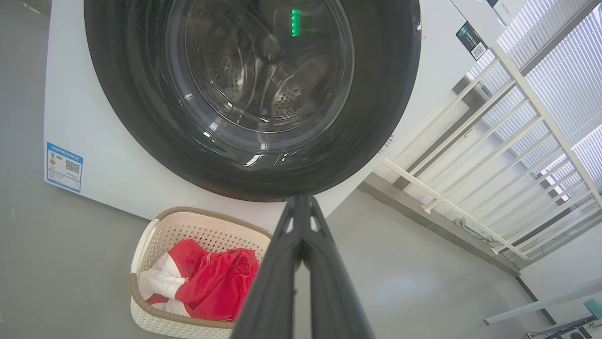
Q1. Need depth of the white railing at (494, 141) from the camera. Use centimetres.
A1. Approx. 146.2 cm

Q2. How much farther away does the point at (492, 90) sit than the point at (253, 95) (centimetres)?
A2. Approx. 88.0 cm

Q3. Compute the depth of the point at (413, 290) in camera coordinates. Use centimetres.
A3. Approx. 94.8 cm

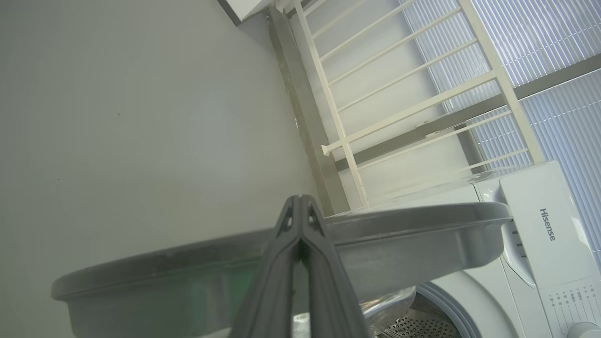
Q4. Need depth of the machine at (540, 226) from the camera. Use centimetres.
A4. Approx. 34.5 cm

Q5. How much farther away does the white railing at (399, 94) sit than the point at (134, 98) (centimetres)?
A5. Approx. 47.2 cm

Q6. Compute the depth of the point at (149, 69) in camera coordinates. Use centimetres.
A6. Approx. 68.3 cm

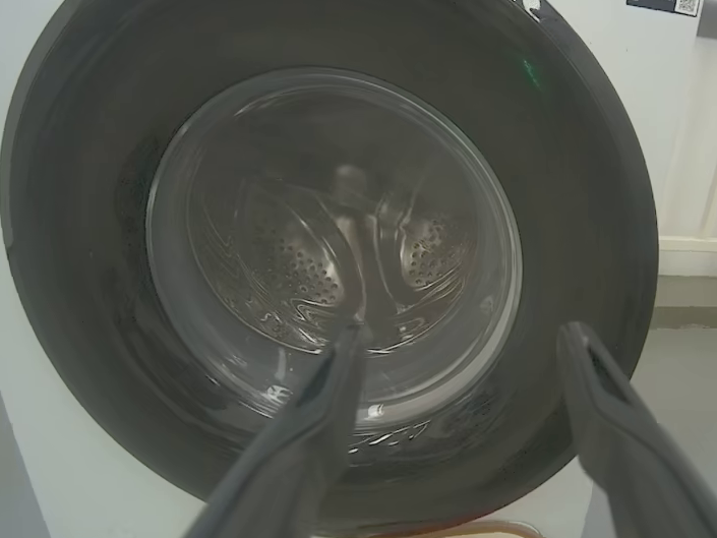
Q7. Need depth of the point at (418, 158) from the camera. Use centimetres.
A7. Approx. 40.5 cm

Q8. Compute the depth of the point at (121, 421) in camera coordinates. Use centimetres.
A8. Approx. 45.1 cm

